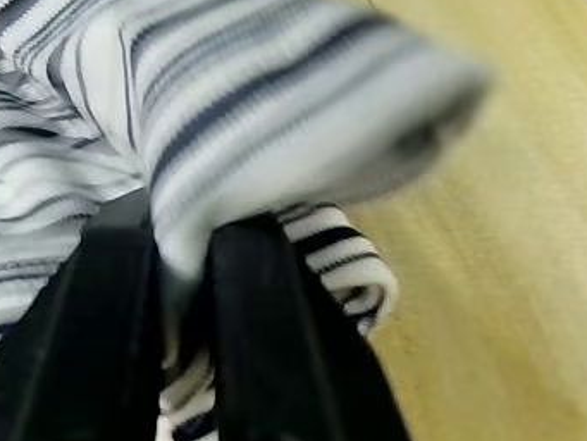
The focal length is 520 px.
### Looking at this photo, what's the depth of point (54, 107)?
4.4in.

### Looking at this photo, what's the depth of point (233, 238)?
2.7in.

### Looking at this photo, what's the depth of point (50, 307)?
2.3in.

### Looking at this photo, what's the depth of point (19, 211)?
4.2in.

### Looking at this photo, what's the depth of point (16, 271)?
4.2in.

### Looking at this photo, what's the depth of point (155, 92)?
3.3in.

